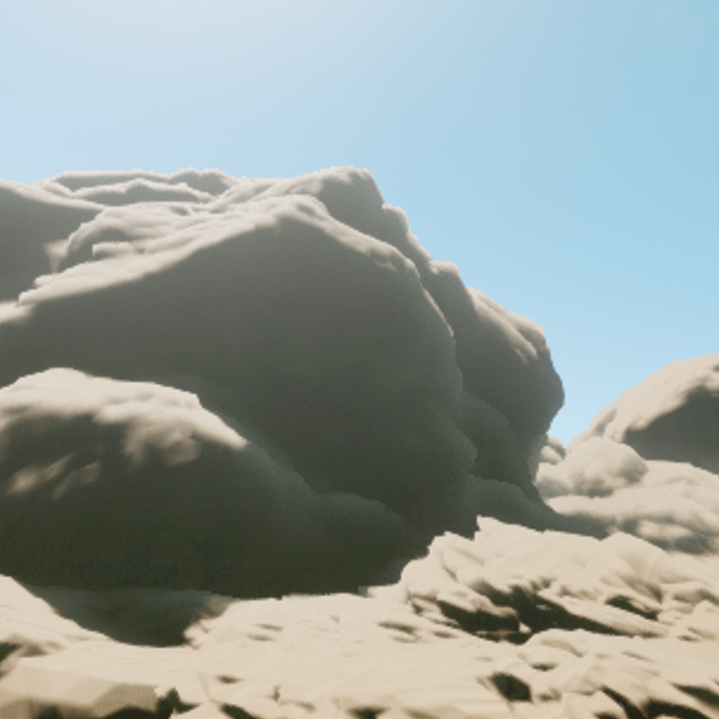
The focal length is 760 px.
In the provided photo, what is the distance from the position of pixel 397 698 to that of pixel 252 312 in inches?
1158

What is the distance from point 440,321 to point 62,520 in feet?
92.5

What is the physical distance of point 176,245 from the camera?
42.4 m

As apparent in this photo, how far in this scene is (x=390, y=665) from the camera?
49.8 ft

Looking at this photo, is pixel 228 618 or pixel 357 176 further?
pixel 357 176

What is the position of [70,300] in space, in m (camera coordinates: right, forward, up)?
(-12.76, 36.77, 2.67)

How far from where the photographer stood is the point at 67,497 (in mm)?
23924

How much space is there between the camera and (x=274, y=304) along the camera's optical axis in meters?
40.6

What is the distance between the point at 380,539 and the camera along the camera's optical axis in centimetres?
3300

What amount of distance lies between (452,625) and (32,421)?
15.6 m

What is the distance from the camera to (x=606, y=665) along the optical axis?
1359 cm

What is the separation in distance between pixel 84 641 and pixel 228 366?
843 inches

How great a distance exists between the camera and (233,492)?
91.8ft

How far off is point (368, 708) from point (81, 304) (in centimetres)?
2831

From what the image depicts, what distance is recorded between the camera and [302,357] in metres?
40.4

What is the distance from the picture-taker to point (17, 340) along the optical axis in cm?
3453

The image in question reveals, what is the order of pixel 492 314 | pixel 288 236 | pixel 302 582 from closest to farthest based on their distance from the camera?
pixel 302 582 < pixel 288 236 < pixel 492 314

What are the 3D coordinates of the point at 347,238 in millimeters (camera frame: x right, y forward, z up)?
(-409, 45529, 7138)

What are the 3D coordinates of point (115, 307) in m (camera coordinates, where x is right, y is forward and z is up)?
(-11.11, 37.72, 2.43)

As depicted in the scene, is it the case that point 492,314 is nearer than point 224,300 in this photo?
No

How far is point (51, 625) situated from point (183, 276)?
2358 cm

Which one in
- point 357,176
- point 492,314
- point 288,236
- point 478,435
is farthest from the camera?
point 492,314

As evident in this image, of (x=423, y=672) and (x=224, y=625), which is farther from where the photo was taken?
(x=224, y=625)
